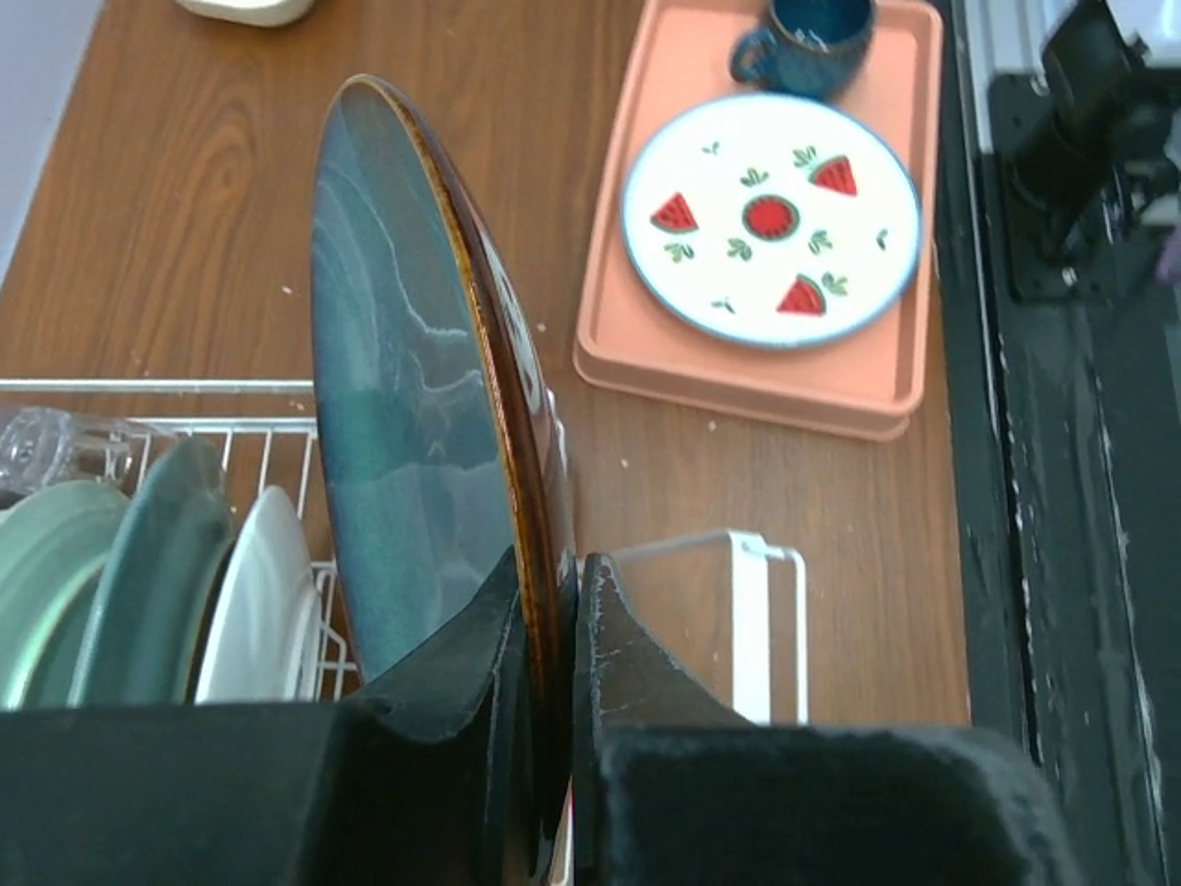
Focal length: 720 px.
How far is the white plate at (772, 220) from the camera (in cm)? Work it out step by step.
Physical size ≈ 20.7 cm
Edge pixels: (628, 184), (918, 257)
Size in pixels = √((918 - 628)² + (257 - 184)²) = 299 px
Distance = focal length · physical size / size in pixels = 720 · 20.7 / 299 = 49.8 cm
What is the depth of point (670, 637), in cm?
45.3
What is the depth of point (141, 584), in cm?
24.0
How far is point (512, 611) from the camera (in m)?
0.108
